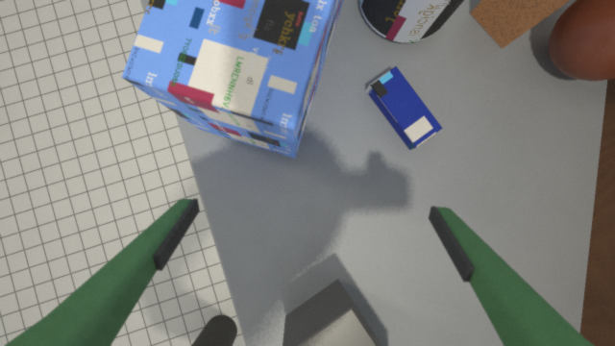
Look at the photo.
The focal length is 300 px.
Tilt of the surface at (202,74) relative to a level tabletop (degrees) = 0
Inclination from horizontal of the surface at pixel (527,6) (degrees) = 90
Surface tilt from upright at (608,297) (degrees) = 0
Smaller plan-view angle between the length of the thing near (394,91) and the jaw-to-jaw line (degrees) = 52
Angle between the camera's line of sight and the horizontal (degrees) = 86
